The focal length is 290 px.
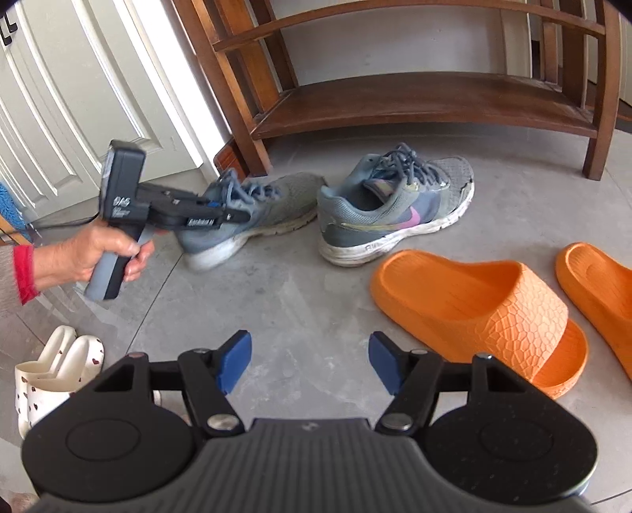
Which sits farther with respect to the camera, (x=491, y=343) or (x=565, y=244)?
(x=565, y=244)

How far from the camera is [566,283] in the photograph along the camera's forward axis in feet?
0.779

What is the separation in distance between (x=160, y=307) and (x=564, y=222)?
0.595 meters

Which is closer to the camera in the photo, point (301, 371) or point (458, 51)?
point (301, 371)

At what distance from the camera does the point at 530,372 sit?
16.7cm

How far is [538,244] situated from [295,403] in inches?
13.37

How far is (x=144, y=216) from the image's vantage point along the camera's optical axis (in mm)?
247

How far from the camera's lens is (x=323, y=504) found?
0.035 m

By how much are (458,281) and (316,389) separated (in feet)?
0.557

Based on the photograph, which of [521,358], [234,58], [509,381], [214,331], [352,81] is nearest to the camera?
[509,381]

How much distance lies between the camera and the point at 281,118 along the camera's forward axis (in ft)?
1.639

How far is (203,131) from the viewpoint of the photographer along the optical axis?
1.499 feet

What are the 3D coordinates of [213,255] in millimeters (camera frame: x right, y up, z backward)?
(-146, 18, -402)

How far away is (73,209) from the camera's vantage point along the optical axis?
762 mm

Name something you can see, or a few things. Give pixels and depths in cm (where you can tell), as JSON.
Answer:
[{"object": "white door", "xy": [79, 99]}, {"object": "wooden shoe rack", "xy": [427, 103], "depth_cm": 40.0}, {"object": "pink swoosh", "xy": [412, 219], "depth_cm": 31.4}]

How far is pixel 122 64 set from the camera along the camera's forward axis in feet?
1.048

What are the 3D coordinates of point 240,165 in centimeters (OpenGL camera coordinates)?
(-14.8, 20.3, -54.7)

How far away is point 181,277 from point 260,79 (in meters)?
0.421
